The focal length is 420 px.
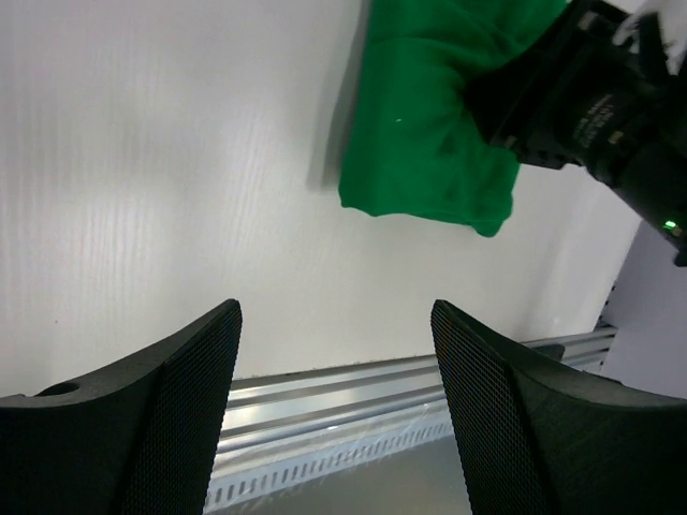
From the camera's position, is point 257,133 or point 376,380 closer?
point 257,133

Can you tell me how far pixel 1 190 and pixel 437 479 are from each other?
60.3cm

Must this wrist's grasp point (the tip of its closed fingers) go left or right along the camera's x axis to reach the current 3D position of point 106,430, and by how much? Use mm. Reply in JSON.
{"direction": "left", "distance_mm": 33}

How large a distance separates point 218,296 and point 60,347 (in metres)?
0.101

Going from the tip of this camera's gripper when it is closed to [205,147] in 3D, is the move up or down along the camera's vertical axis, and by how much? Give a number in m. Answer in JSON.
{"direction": "up", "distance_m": 0.089}

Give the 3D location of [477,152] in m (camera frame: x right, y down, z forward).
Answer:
(0.110, -0.089, 0.348)

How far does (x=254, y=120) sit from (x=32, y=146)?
0.404 feet

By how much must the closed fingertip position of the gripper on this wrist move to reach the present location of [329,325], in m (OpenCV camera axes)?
(-0.011, 0.040, 0.227)

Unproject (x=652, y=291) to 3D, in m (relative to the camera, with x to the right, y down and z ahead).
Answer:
(0.560, 0.057, 0.758)

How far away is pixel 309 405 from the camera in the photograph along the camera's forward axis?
39.9 cm

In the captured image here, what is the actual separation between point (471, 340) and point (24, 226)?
241 mm

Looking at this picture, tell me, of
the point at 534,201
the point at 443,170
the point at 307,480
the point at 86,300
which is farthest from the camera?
the point at 534,201

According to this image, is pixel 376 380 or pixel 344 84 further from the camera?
pixel 376 380

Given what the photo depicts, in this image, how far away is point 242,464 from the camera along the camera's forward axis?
0.376 m

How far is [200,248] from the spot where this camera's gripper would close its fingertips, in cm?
16.8

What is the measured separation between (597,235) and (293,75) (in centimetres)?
53.0

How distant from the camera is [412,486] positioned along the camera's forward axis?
564 mm

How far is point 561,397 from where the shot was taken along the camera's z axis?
6.7cm

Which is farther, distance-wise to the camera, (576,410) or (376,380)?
(376,380)

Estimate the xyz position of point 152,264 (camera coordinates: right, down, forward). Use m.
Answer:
(-0.124, 0.003, 0.272)

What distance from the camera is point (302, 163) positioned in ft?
1.000

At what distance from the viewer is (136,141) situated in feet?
0.792

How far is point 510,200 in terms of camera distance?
0.376m

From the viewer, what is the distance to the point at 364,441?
1.533 feet

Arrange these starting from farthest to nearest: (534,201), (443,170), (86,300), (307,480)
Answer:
(534,201) > (307,480) > (443,170) > (86,300)

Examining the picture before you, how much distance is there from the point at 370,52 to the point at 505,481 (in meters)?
0.264

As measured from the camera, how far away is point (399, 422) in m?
0.491
